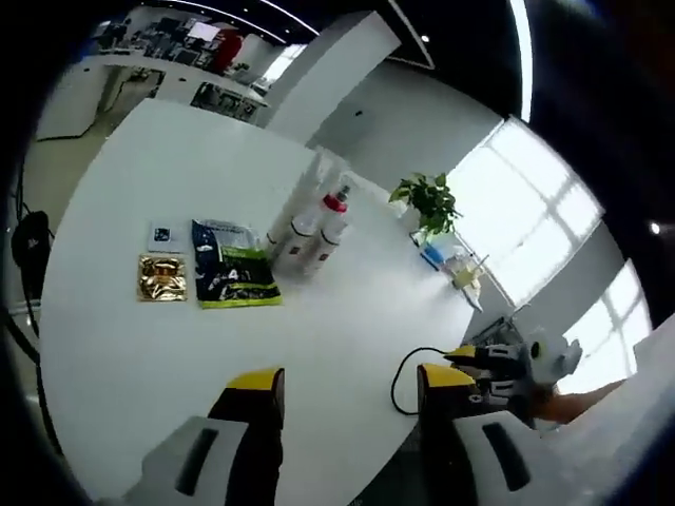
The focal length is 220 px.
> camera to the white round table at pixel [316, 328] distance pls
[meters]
0.304 meters.
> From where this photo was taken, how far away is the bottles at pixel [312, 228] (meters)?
0.291 meters.
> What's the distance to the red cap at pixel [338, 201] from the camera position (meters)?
0.312 meters.
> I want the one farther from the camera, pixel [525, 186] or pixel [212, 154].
Pixel [525, 186].
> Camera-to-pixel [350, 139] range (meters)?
2.873 meters.
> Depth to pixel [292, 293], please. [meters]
0.319 meters.
